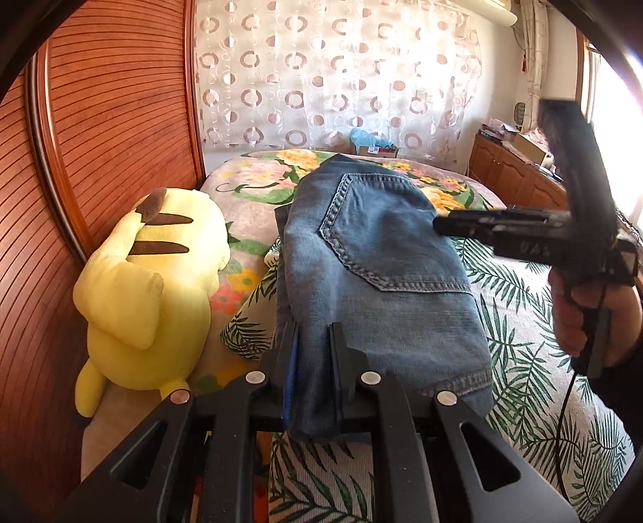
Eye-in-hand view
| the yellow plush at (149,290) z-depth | 0.256 m. |
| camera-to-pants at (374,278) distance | 0.166 m. |
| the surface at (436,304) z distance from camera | 0.153 m. |
